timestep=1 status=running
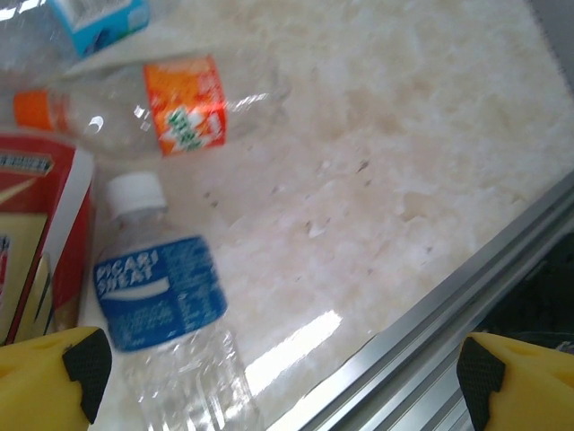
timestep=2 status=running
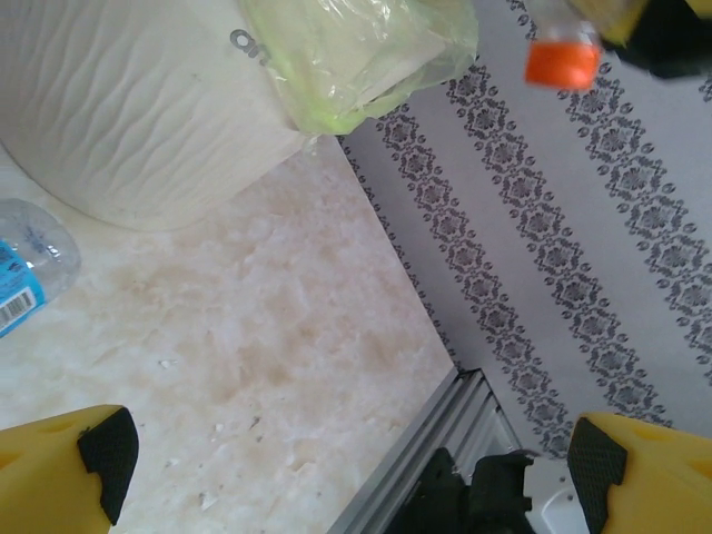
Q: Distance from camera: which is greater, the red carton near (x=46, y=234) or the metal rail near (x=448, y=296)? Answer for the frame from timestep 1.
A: Probably the metal rail.
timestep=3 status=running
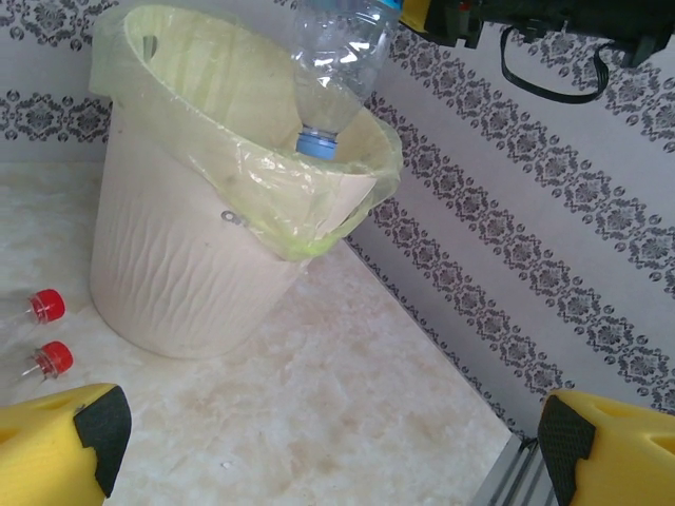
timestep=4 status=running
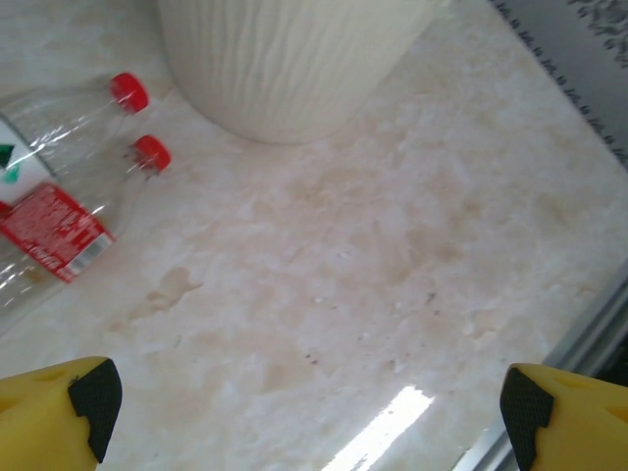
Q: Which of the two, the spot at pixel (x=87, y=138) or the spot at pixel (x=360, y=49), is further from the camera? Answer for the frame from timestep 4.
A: The spot at pixel (x=87, y=138) is more distant.
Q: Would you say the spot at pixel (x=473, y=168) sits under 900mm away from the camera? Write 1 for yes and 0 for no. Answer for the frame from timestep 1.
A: 1
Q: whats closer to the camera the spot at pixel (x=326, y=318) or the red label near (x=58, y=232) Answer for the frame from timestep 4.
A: Should be the red label near (x=58, y=232).
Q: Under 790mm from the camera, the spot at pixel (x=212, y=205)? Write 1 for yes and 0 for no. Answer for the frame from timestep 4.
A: 1
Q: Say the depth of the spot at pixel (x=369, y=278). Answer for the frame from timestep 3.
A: 787mm, roughly.
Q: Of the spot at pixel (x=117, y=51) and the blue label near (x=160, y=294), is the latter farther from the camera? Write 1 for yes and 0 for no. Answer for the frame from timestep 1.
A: 0
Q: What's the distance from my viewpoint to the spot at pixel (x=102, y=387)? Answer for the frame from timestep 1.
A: Looks like 91mm.
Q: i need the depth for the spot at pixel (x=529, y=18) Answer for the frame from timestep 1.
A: Roughly 469mm from the viewpoint.
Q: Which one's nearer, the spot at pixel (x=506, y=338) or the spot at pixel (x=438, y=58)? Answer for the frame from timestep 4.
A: The nearer one is the spot at pixel (x=506, y=338).
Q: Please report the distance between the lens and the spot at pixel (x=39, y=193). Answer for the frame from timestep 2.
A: Depth: 344mm.
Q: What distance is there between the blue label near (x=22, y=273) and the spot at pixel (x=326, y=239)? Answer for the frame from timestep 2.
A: Straight line: 384mm.
